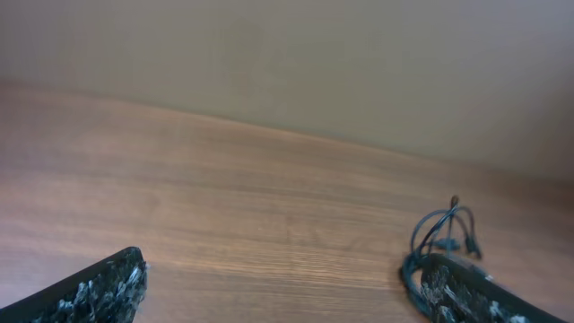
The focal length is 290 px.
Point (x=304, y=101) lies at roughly 618 mm from the camera.
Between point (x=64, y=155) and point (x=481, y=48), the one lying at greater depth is point (x=481, y=48).
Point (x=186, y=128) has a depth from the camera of 539 mm.
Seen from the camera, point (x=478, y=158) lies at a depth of 730 mm.
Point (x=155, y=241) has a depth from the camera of 305 mm.
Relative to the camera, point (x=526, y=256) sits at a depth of 445 mm.
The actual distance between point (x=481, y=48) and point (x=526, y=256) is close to 404 mm.
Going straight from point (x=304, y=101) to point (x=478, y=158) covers 476 mm.
